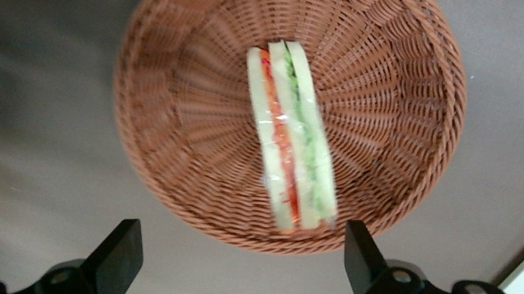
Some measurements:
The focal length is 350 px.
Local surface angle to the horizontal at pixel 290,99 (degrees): 47 degrees
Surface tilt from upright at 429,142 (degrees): 25 degrees
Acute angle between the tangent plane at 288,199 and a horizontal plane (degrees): 27 degrees
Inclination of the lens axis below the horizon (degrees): 60 degrees
